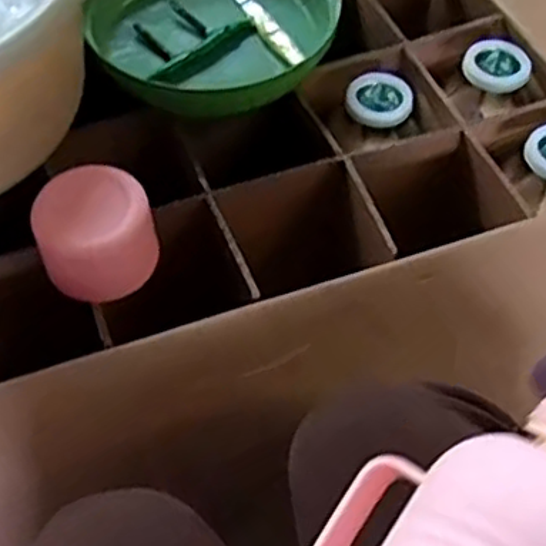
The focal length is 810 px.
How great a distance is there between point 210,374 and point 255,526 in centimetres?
11.7

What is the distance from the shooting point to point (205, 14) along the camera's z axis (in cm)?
76.4

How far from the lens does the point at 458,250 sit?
610mm

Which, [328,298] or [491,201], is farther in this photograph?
[491,201]

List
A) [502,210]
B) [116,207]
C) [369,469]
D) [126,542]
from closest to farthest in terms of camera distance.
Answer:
[369,469], [126,542], [116,207], [502,210]

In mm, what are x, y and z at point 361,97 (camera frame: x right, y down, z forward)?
(75, -150, 718)

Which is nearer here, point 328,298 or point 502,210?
point 328,298

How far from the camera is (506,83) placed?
72.1cm

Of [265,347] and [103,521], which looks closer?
[103,521]

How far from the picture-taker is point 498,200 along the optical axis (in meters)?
0.662

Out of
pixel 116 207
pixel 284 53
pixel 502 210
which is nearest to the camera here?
pixel 116 207

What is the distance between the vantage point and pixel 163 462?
583 mm

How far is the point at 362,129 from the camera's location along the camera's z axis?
2.344ft

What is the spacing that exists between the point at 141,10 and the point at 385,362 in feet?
1.327

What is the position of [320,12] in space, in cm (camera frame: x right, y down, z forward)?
(4.2, -23.5, 75.8)

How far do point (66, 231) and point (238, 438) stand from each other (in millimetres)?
194

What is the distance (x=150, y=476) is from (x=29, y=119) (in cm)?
28.0

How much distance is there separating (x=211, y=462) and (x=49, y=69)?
314mm

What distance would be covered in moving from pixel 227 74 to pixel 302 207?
0.151 metres

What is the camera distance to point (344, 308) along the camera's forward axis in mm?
598

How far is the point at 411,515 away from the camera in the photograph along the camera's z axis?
0.302 metres

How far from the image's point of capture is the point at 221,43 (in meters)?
0.744

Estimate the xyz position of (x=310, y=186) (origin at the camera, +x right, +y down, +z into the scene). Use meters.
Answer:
(0.030, -0.071, 0.675)
